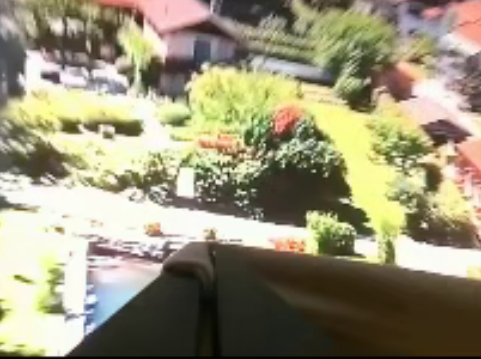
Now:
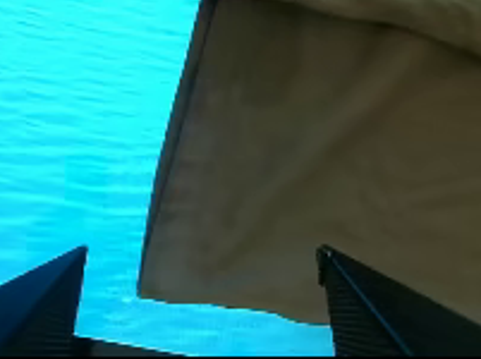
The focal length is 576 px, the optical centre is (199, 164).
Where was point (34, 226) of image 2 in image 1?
out of view
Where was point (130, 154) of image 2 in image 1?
out of view
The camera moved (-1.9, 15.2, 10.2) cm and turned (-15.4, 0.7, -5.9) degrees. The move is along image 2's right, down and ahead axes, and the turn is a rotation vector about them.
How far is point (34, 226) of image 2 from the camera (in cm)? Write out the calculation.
Match in image 1: out of view, so can't triangulate
Depth ≈ 29.6 cm
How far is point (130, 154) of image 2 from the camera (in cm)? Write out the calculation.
Match in image 1: out of view, so can't triangulate
Depth ≈ 30.6 cm
